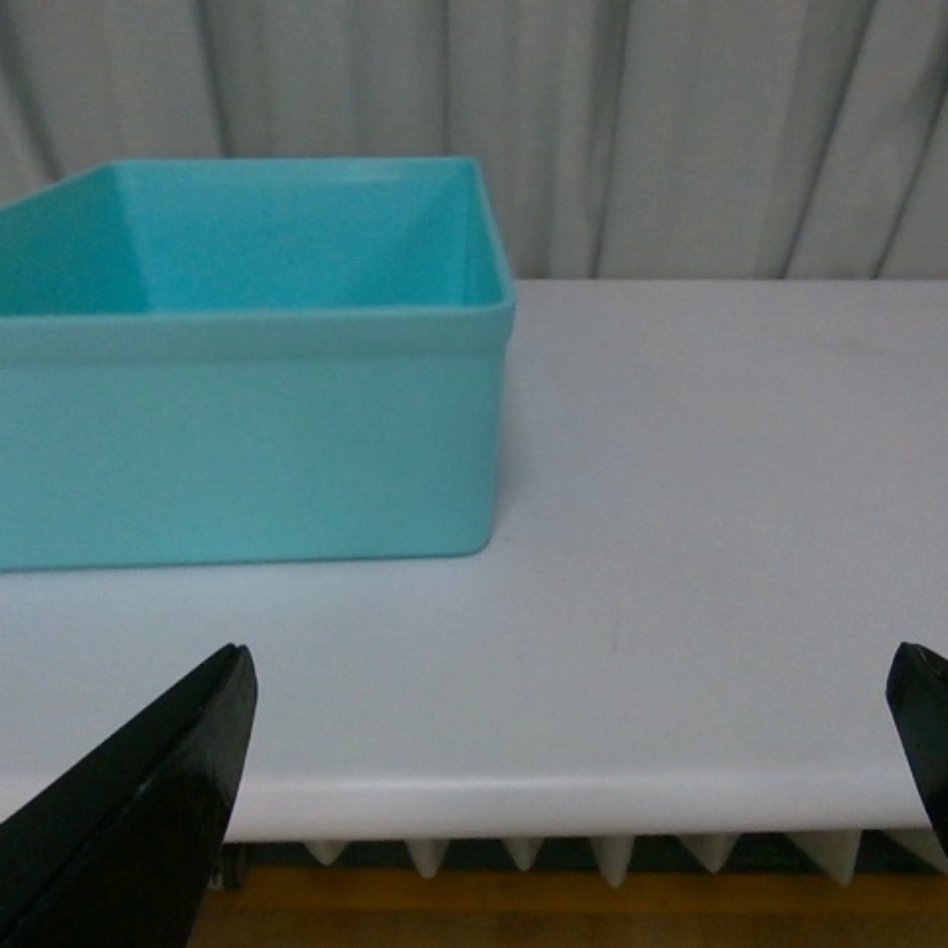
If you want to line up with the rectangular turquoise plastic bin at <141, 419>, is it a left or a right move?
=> left
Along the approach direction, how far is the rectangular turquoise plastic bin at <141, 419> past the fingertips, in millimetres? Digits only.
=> 185
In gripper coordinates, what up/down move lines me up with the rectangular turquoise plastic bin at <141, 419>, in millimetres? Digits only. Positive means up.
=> -54
